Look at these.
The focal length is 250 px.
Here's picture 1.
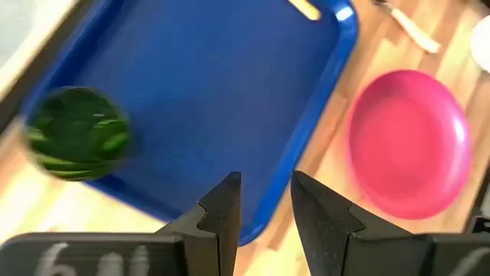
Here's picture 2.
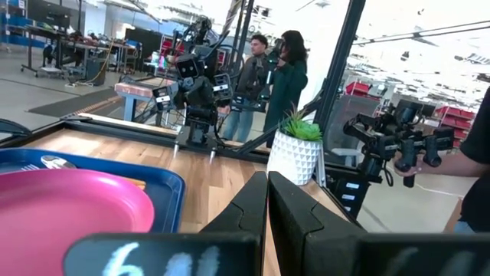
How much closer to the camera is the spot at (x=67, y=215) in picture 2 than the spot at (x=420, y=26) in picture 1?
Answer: 114 mm
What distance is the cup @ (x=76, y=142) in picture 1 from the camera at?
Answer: 233 mm
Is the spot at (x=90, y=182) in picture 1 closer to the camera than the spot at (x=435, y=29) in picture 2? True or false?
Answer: true
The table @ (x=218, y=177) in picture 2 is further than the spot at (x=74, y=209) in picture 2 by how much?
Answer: 232 mm
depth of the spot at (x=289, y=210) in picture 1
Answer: 394 mm
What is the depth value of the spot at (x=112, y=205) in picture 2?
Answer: 398 mm
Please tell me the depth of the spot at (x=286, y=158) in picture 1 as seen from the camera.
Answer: 392 mm
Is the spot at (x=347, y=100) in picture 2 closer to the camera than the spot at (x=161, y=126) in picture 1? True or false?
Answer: false
